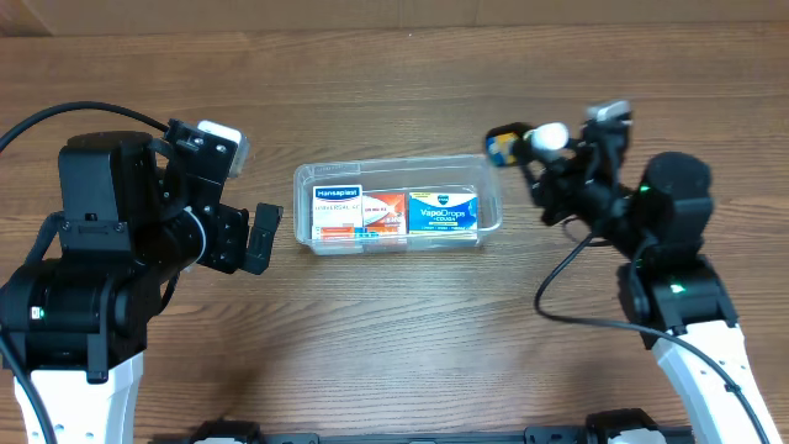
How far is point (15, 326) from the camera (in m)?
0.344
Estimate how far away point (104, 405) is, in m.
0.350
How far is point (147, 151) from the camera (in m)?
0.408
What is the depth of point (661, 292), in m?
0.514
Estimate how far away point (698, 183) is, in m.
0.500
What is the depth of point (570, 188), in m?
0.593
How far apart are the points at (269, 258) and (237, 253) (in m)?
0.035
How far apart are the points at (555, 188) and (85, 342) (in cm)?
44.7
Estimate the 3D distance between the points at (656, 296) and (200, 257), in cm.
41.2
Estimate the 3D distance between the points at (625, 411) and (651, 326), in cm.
24.3
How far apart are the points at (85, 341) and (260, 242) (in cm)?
20.2
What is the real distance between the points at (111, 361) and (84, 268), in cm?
6.2
